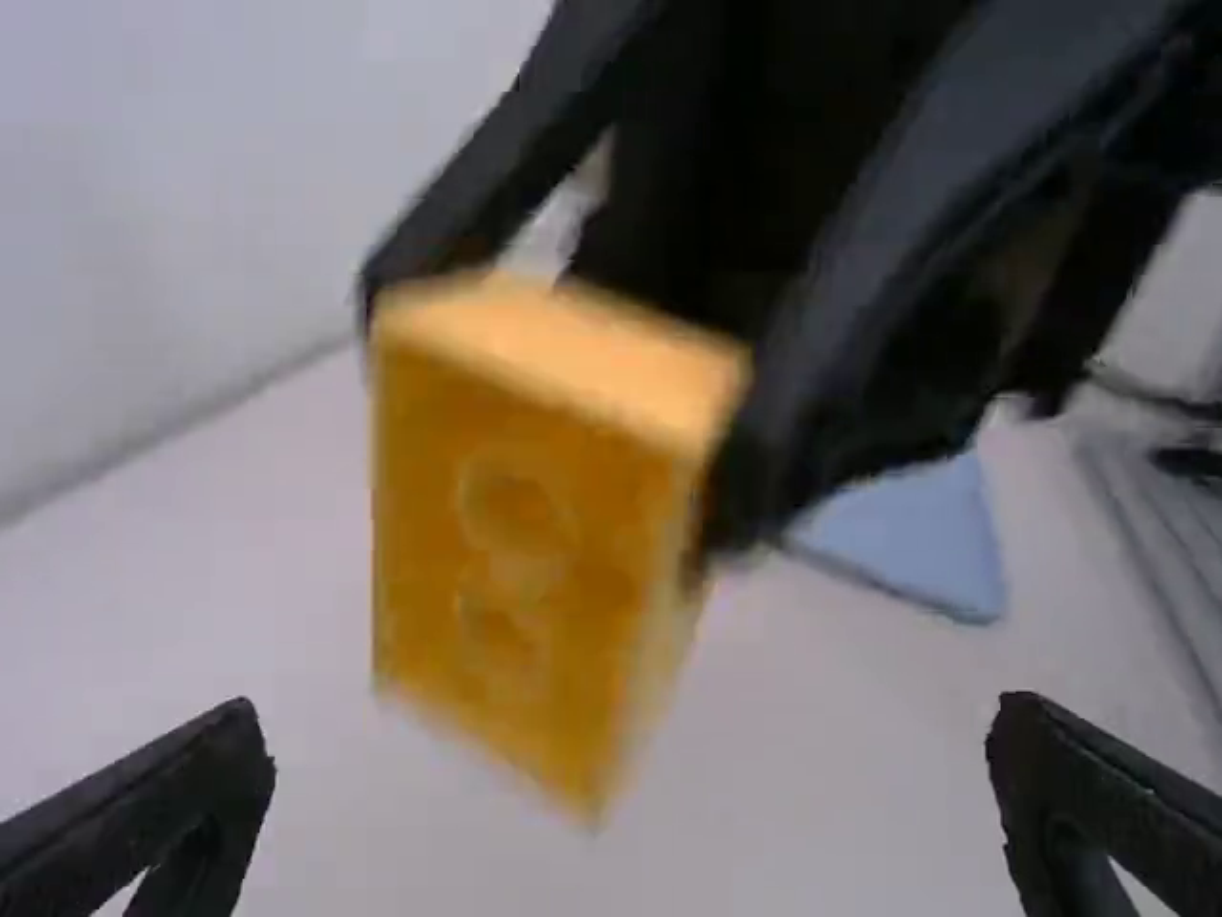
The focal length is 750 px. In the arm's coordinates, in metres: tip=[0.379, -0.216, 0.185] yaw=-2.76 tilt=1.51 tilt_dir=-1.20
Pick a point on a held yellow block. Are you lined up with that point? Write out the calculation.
Held yellow block: at (518, 545)
Spot straight below the gripper: (631, 736)
Error right in the image ≈ -0.016 m
Error up in the image ≈ -0.014 m (measured parallel to the ground, though from here the point appears above the landing spot)
Image right, in the arm's axes = (cos(yaw), sin(yaw)) = (cos(-2.76), sin(-2.76)) = (-0.928, -0.372)
Image up, in the arm's axes = (-sin(yaw), cos(yaw)) = (0.372, -0.928)
Move = error right · image right + error up · image up = -0.016 · (-0.928, -0.372) + (-0.014) · (0.372, -0.928) = (0.010, 0.019) m
Goal = tip + move = (0.379, -0.216) + (0.010, 0.019) = (0.389, -0.197) m
Distance to move = √(0.010² + 0.019²) = 0.021 m
Lined up (within 0.02 m)? 0.021 ≥ 0.02, so no
